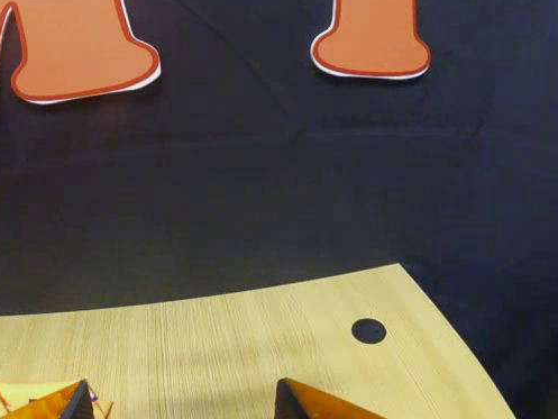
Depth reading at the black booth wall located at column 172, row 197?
Looking through the camera, the black booth wall located at column 172, row 197 is about 0.429 m away.
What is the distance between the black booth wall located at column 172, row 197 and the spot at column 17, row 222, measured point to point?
The spot at column 17, row 222 lies at a distance from the black booth wall located at column 172, row 197 of about 0.215 m.
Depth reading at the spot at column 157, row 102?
The spot at column 157, row 102 sits 0.350 m from the camera.
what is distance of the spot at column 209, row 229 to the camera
From the viewpoint of this photo, the spot at column 209, row 229 is 0.477 m away.
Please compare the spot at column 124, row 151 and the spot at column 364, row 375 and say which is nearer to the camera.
Between the spot at column 124, row 151 and the spot at column 364, row 375, the one closer to the camera is the spot at column 124, row 151.
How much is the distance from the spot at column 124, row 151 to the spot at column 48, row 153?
The distance of the spot at column 124, row 151 from the spot at column 48, row 153 is about 0.089 m.
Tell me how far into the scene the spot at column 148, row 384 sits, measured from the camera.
The spot at column 148, row 384 is at a depth of 0.397 m.
